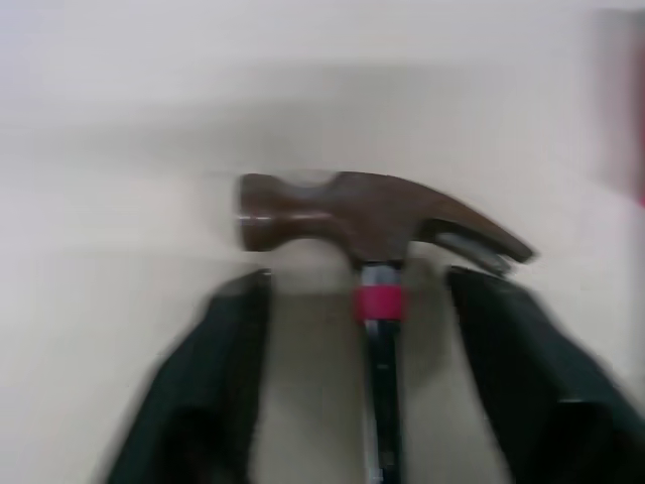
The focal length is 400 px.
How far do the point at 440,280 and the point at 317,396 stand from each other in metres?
0.043

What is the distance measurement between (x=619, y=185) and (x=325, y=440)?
112 mm

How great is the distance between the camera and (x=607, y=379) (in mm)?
65

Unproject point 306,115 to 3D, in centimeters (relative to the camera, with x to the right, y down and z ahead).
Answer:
(-0.6, -3.7, 11.5)

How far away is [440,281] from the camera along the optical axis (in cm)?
10.5

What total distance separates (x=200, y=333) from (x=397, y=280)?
0.045m

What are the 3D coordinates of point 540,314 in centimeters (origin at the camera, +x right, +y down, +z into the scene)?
(4.1, 1.4, 7.5)

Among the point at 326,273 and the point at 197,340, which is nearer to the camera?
the point at 197,340

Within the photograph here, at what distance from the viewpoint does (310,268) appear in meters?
0.104

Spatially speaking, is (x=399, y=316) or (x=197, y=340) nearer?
(x=197, y=340)

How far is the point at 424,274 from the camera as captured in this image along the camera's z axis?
106mm

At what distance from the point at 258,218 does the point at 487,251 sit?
0.188 ft

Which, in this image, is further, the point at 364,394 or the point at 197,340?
the point at 364,394

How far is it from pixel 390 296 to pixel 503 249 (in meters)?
0.033

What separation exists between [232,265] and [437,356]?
0.187 ft

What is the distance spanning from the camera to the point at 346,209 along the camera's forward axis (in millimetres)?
94

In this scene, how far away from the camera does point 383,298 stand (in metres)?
0.091

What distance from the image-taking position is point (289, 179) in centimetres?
11.1

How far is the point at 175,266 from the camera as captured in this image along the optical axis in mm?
107

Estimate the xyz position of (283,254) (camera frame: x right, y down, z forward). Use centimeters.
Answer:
(-1.1, 0.3, 10.6)

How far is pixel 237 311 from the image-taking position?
3.06 inches
